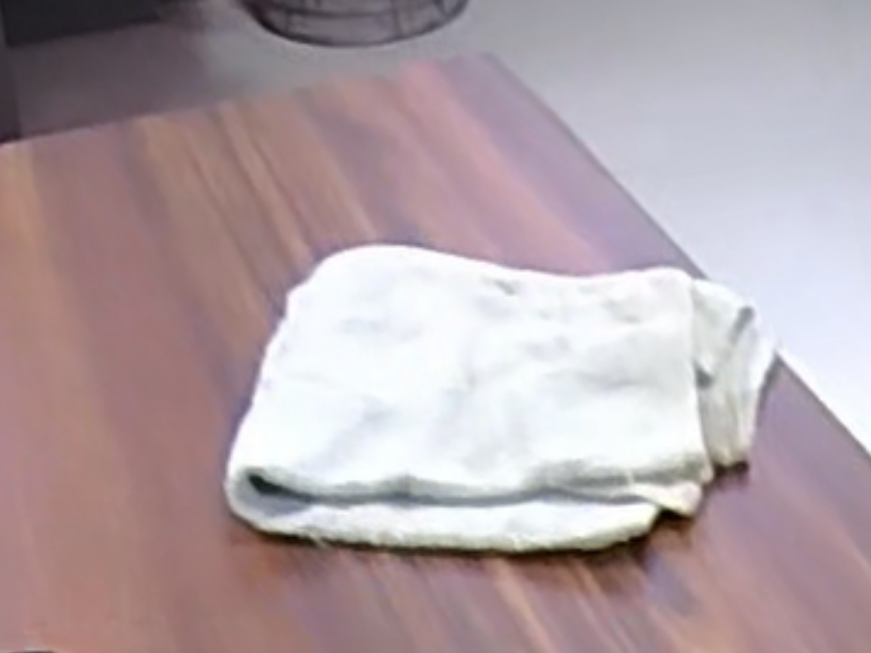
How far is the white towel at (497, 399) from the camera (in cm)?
68.9
